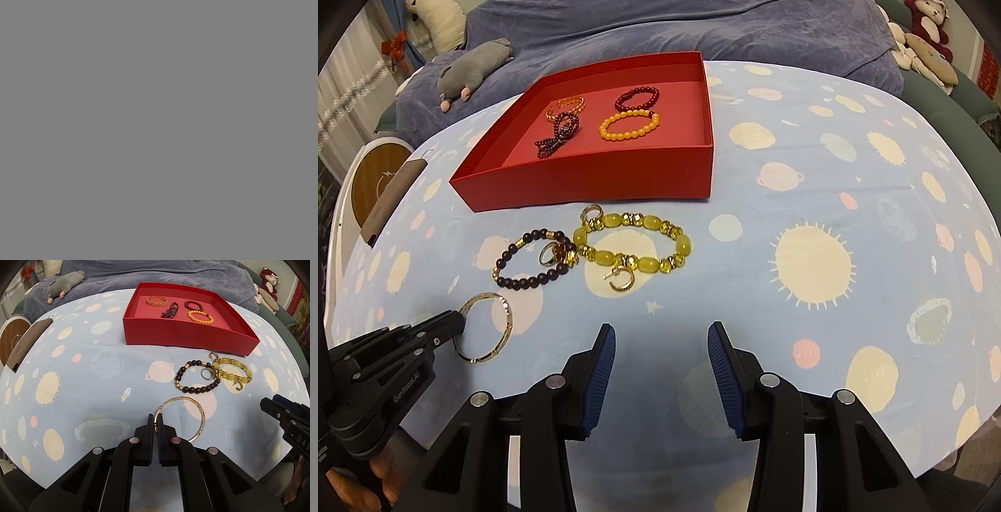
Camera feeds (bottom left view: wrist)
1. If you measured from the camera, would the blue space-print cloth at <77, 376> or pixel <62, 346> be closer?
Should be the blue space-print cloth at <77, 376>.
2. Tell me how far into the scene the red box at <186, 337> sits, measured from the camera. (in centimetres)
The depth is 16.5 cm.
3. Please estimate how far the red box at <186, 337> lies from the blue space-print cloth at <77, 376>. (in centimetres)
My estimate is 17.4 cm.
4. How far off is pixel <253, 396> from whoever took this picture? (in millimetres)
I'd say 154 mm.
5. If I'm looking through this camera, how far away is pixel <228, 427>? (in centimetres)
Around 13.0 cm.
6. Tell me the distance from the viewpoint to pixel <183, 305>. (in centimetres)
Estimated at 26.9 cm.
